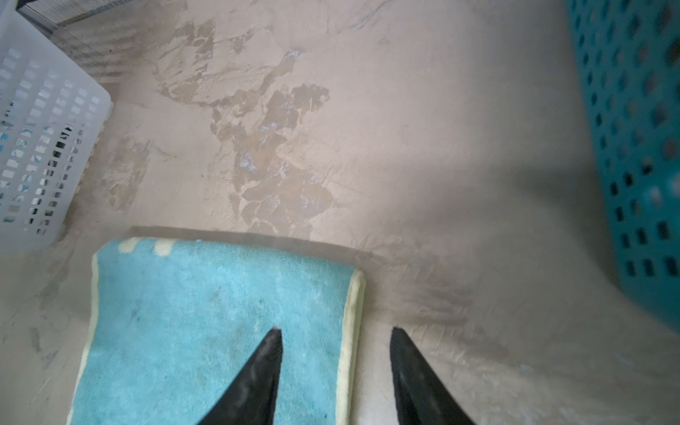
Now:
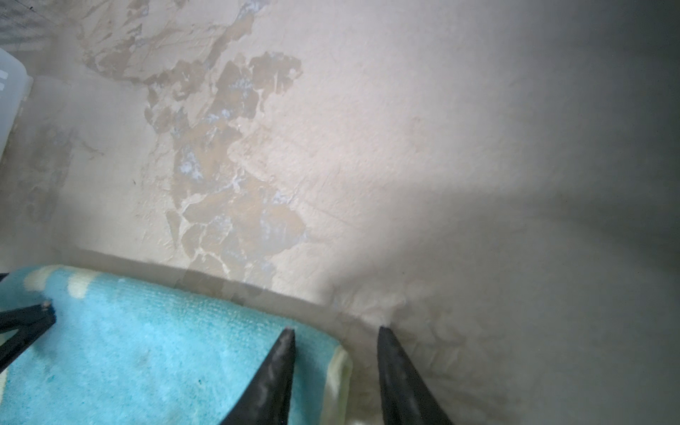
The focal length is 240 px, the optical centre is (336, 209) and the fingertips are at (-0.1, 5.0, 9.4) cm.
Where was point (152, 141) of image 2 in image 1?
[216, 146]
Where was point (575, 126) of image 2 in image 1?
[502, 126]
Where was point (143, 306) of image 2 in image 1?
[218, 255]
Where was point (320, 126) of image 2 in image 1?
[342, 132]
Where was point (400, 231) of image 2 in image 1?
[396, 196]
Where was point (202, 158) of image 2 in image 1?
[256, 156]
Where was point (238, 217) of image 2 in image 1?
[284, 194]
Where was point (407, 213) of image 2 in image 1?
[401, 184]
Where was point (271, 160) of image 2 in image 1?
[308, 156]
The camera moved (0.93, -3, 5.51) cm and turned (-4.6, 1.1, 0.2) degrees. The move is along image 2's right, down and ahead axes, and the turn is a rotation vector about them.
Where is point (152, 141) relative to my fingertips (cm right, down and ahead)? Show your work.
Match in image 1: (216, 146)
Lens distortion: small
With the camera's turn undone = (216, 146) rotated by (4.6, -1.1, -0.2) degrees = (207, 125)
Disparity in x = 207 - 152 = 55 px
Pixels from centre = 207 - 336 = -129 px
Depth = (focal length * move right - pixels from centre * move ahead) / disparity = (240 * 0.93 - (-129) * 5.51) / 55 = (223.2 - (-710.79)) / 55 = 933.99 / 55 = 17.0 cm
Right of the camera: about -13.1 cm
Down from the camera: about -4.5 cm
Offset = (right, down, depth) - fingertips = (-13.1, -4.5, 17.0) - (-0.1, 5.0, 9.4) = (-13.0, -9.5, 7.6) cm
Would the fingertips close on that exact spot? no
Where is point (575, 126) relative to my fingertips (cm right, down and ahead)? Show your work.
Match in image 1: (502, 126)
Lens distortion: small
With the camera's turn undone = (502, 126) rotated by (4.6, -1.1, -0.2) degrees = (500, 104)
Disparity in x = 500 - 575 = -75 px
Pixels from centre = 500 - 336 = 164 px
Depth = (focal length * move right - pixels from centre * move ahead) / disparity = (240 * 0.93 - 164 * 5.51) / (-75) = (223.2 - 903.64) / (-75) = -680.44 / (-75) = 9.1 cm
Right of the camera: about 9.1 cm
Down from the camera: about -3.0 cm
Offset = (right, down, depth) - fingertips = (9.1, -3.0, 9.1) - (-0.1, 5.0, 9.4) = (9.2, -8.0, -0.3) cm
Would the fingertips close on that exact spot? no
